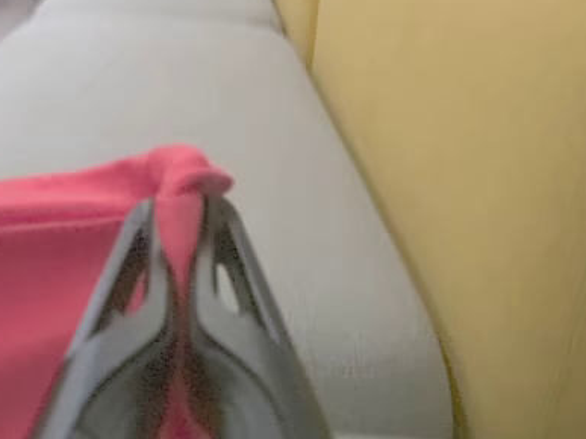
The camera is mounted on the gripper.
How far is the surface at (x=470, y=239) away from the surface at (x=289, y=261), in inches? 5.6 inches
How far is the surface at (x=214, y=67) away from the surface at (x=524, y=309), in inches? 26.8 inches
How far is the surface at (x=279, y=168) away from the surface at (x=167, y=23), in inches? 25.8 inches
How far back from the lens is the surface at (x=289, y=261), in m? 0.609 metres
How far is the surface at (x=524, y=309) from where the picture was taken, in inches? 21.2 inches
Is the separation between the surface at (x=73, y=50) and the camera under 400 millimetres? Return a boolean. False
